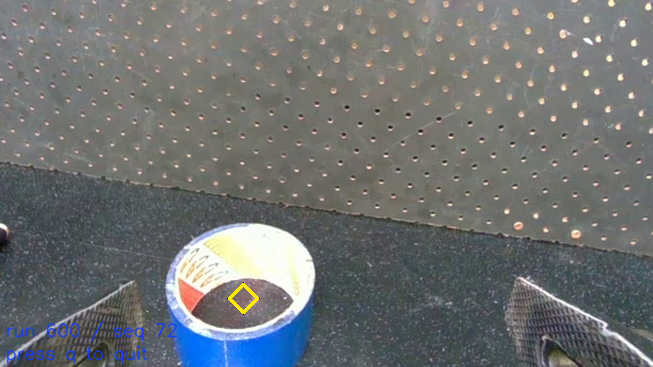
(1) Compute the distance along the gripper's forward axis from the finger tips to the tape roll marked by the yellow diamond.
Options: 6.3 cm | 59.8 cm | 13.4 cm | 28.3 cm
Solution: 13.4 cm
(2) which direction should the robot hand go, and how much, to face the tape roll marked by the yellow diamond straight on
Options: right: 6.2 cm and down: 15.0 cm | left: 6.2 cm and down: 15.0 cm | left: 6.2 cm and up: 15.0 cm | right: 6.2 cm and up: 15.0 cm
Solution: left: 6.2 cm and down: 15.0 cm
